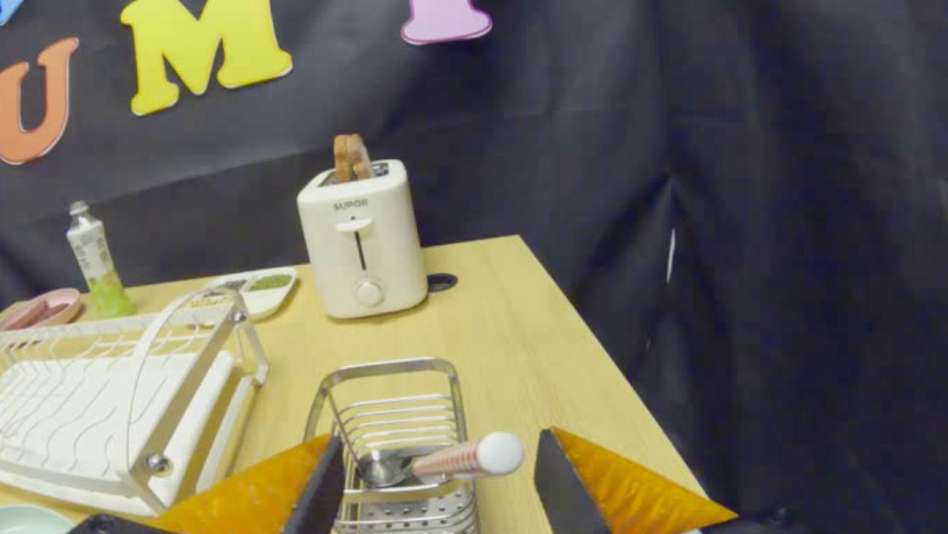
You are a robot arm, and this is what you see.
**Question:** Would turning the camera right reduce the error in centring the divided white tray near column 252, row 290?
**Answer:** no

**Question:** If this photo were rotated 90 degrees counterclockwise, would the white toaster end up above or below the green-white tube?
**Answer:** above

**Question:** With x counting up from the image's left edge, would assigning the white toaster's x to the green-white tube by mistake give an x that is too small or too large?
**Answer:** too large

